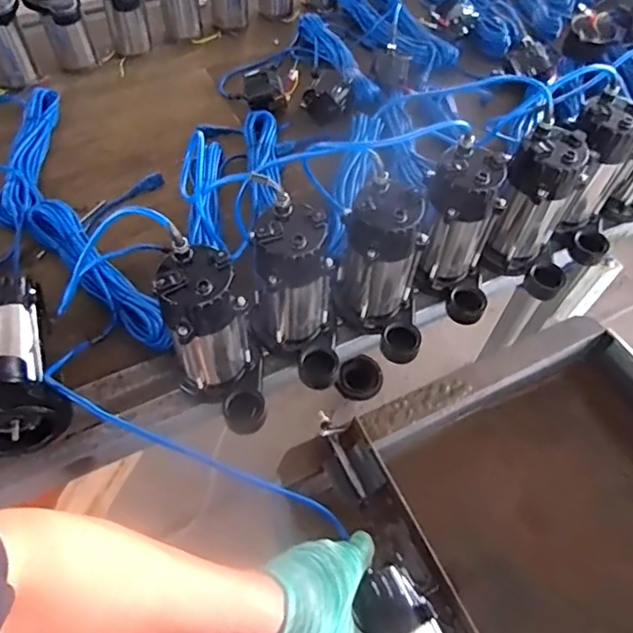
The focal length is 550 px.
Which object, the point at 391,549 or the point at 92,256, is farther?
the point at 92,256

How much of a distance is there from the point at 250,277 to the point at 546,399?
676 mm

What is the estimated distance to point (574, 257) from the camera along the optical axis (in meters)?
0.93

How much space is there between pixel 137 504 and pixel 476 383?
1.06 metres

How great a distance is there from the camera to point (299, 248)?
24.96 inches

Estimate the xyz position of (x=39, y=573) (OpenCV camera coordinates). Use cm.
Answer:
(-17.7, 16.0, 36.5)

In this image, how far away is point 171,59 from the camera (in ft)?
4.04

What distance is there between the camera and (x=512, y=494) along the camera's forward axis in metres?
1.13

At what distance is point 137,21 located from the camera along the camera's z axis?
1.17 m

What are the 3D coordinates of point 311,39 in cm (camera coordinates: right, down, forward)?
(-1.1, -66.1, 122.7)

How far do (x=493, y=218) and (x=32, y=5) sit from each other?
1069 millimetres

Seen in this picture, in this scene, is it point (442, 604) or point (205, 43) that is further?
point (205, 43)

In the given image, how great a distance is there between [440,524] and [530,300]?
535mm

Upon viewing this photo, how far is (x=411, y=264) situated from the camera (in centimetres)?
75.2

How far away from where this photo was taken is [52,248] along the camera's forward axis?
0.90m

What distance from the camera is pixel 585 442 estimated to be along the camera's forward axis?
41.44 inches

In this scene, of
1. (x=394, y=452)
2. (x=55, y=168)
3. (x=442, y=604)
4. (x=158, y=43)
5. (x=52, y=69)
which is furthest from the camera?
(x=158, y=43)

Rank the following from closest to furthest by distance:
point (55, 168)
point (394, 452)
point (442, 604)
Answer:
point (442, 604), point (394, 452), point (55, 168)

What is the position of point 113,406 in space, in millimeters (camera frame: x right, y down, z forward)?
(-285, 121, 780)

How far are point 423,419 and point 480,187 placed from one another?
0.33m

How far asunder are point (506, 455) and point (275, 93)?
0.87 metres

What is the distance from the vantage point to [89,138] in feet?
3.56

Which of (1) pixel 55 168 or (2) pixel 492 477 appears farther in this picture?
(2) pixel 492 477
